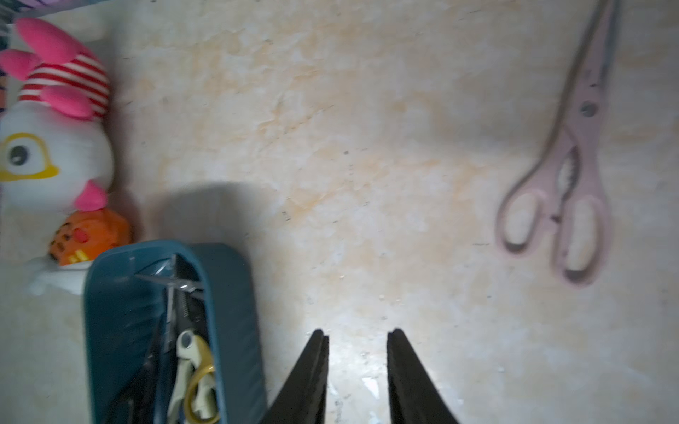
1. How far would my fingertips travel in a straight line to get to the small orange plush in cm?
32.4 cm
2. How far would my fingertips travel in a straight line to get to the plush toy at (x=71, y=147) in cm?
35.3 cm
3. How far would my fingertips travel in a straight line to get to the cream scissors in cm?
23.8 cm
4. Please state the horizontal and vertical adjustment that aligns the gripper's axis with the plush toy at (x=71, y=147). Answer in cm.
left 29.5 cm, up 2.9 cm
